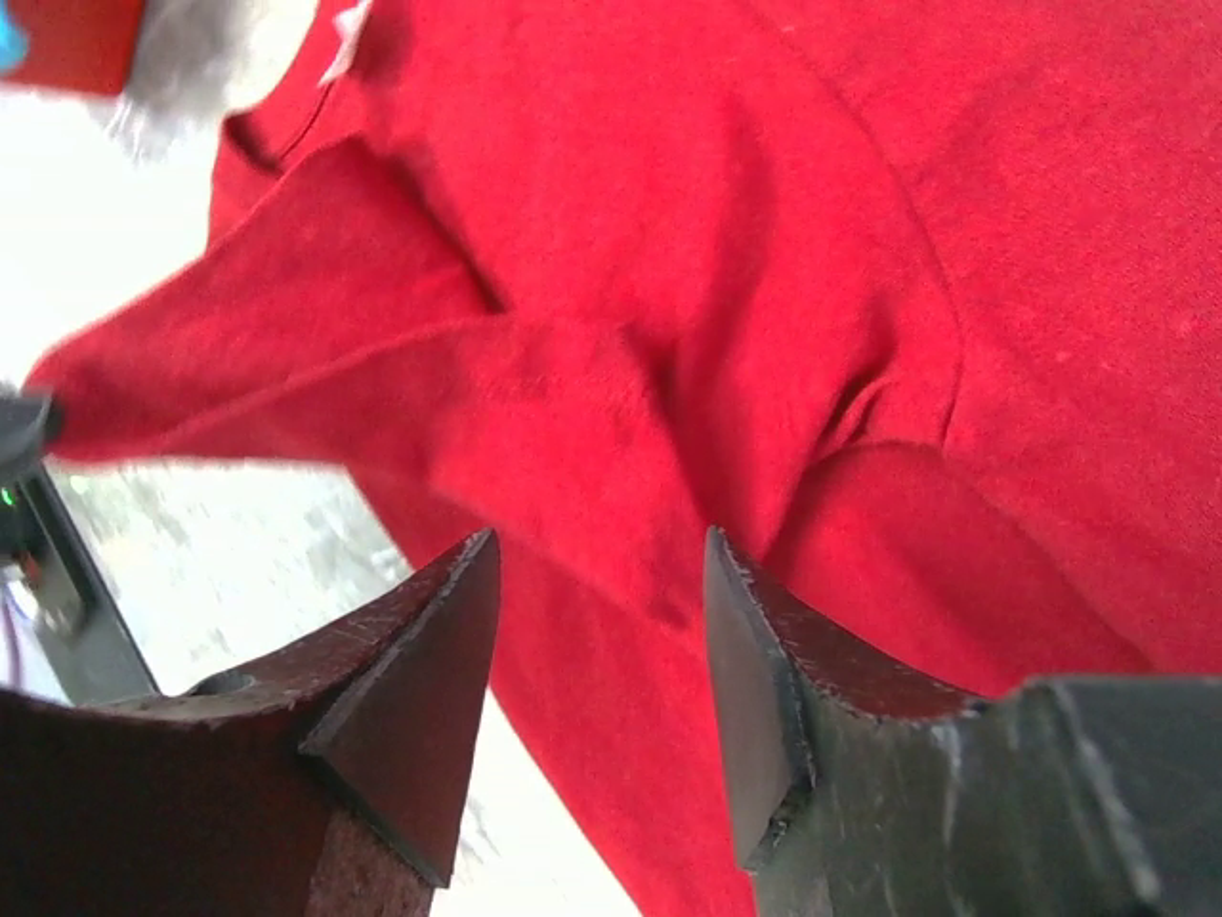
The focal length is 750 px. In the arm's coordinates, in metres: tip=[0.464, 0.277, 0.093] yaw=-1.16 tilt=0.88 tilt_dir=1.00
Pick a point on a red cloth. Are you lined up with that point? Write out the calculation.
Red cloth: pixel (842, 281)
Going straight down, the gripper lands at: (718, 499)
Gap right in the image ≈ 0.025 m
Gap up in the image ≈ 0.053 m
Image right, in the arm's axes = (cos(yaw), sin(yaw)) = (cos(-1.16), sin(-1.16)) = (0.399, -0.917)
Image up, in the arm's axes = (-sin(yaw), cos(yaw)) = (0.917, 0.399)
Move = gap right × image right + gap up × image up = 0.025 × (0.399, -0.917) + 0.053 × (0.917, 0.399) = (0.059, -0.002) m
Goal = tip + move = (0.464, 0.277) + (0.059, -0.002) = (0.523, 0.275) m
Distance to move = √(0.059² + (-0.002)²) = 0.059 m
Lined up (within 0.02 m)? 0.059 ≥ 0.02, so no
